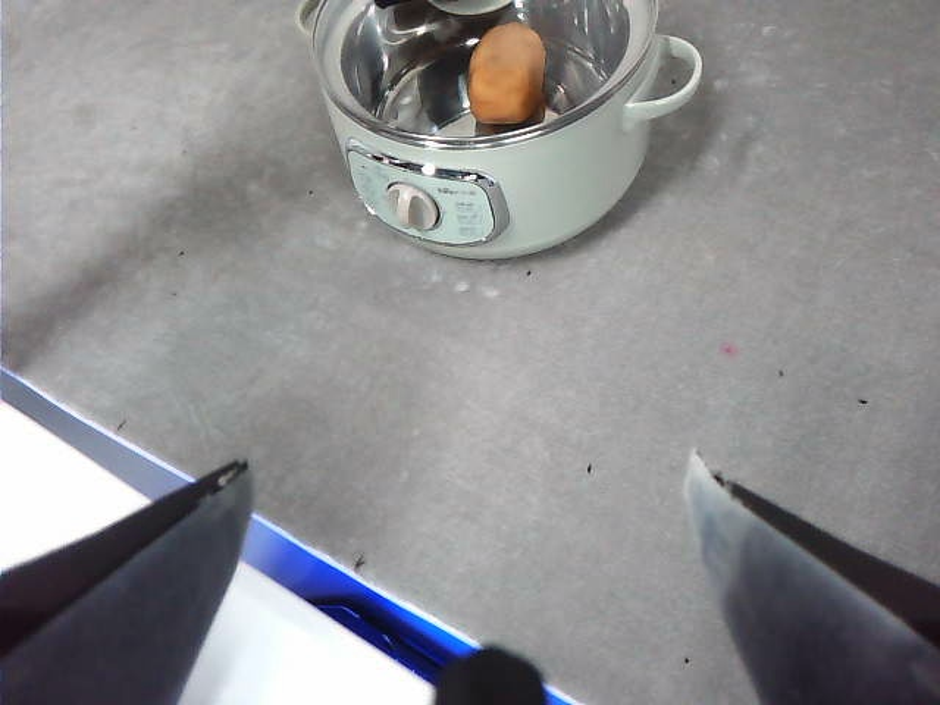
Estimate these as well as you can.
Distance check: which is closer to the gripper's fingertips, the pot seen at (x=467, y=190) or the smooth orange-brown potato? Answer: The pot
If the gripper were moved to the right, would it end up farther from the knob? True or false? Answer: True
